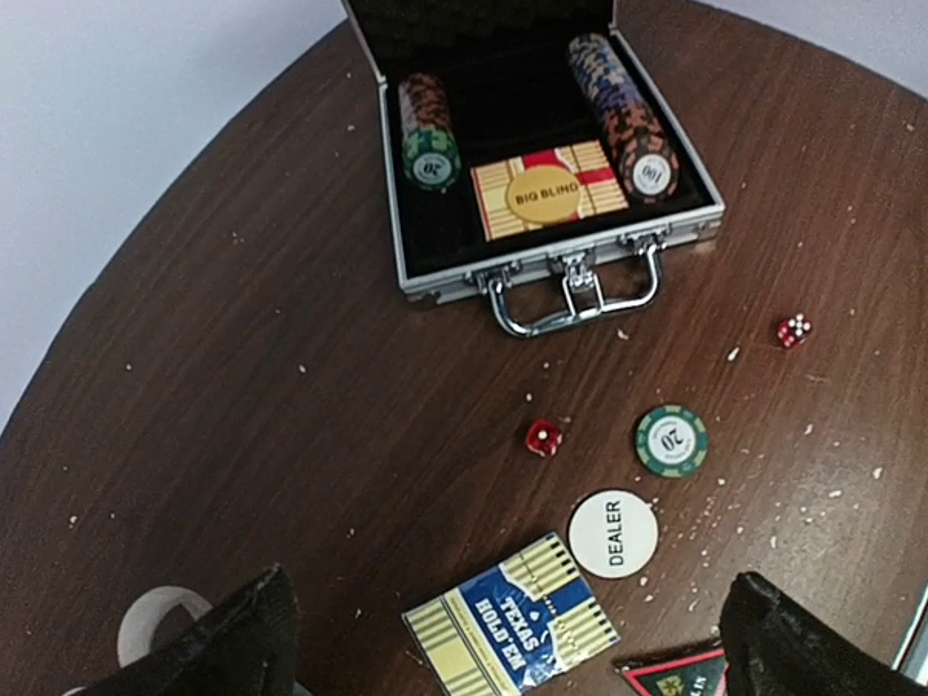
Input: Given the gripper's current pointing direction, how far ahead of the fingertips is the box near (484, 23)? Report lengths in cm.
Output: 37.6 cm
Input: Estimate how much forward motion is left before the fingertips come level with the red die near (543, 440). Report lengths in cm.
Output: 17.1 cm
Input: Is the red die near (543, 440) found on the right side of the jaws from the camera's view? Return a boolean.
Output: true
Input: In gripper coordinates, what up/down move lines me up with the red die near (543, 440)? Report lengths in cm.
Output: down by 7.9 cm
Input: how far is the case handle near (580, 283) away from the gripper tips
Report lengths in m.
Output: 0.225 m
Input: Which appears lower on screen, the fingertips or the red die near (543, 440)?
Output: the fingertips
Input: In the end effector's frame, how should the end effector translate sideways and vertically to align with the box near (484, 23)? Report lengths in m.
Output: left by 0.020 m, up by 0.169 m
